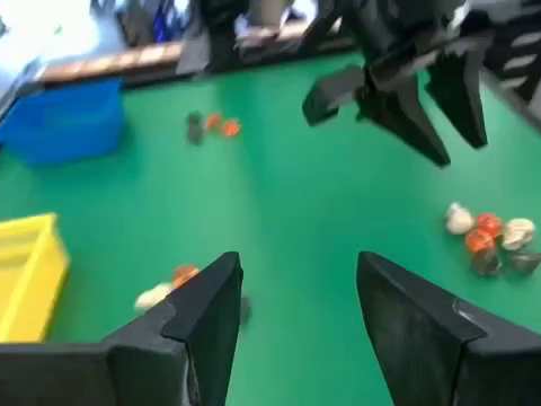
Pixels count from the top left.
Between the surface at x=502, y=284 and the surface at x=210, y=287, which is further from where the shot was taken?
The surface at x=502, y=284.
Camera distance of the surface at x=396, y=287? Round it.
8 centimeters.
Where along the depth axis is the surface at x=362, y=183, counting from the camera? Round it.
41 centimeters.
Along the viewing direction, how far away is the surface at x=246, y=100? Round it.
57 centimeters.
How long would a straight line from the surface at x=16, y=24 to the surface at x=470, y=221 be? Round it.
438 centimeters.
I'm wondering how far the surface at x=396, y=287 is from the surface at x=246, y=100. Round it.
52 centimeters.
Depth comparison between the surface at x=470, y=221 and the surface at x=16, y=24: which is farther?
The surface at x=16, y=24.
